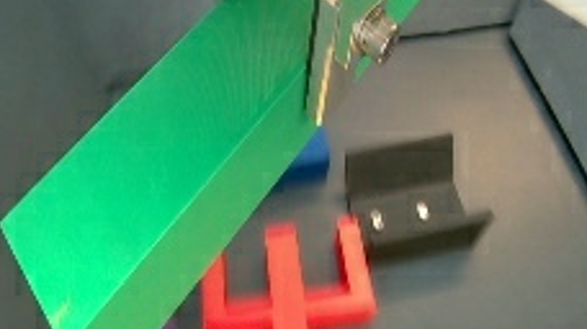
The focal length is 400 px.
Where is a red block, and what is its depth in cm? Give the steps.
Location: (287, 317)
Opposite edges: (204, 314), (370, 294)
Apparent span = √((370 - 204)² + (314 - 294)²) = 167 px
True span ≈ 15.1 cm
Distance from the camera = focal length · true span / apparent span = 400 · 15.1 / 167 = 36.2 cm
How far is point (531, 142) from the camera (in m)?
0.47
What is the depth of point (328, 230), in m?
0.43
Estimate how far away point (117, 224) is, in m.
0.12
